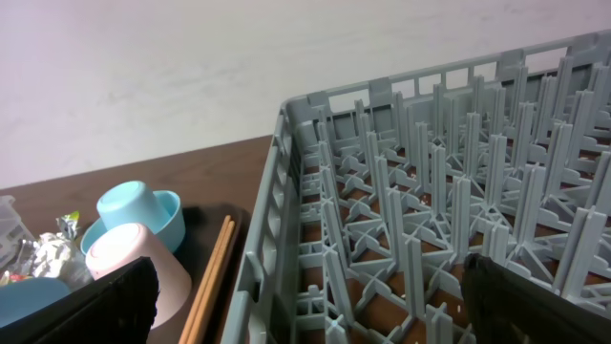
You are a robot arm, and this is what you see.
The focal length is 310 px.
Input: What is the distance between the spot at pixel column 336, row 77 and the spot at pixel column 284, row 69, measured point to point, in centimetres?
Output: 9.4 cm
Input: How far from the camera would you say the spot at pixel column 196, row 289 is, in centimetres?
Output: 32.3 cm
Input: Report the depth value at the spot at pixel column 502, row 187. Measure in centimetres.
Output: 30.4 cm
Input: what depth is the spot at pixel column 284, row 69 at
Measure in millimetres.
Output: 558 mm
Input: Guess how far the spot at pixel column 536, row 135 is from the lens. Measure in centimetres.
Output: 38.2 cm
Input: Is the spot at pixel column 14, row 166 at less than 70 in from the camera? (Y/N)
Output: Y
